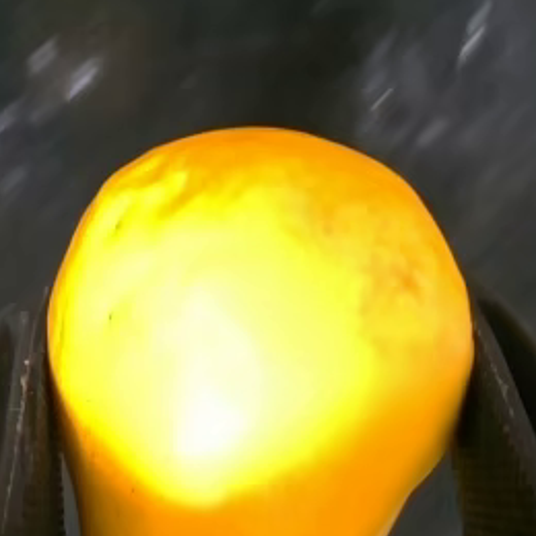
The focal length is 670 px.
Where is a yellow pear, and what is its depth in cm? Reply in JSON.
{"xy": [258, 320], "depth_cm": 8.5}
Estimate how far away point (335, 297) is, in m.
0.085
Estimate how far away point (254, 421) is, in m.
0.083
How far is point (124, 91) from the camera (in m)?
0.154
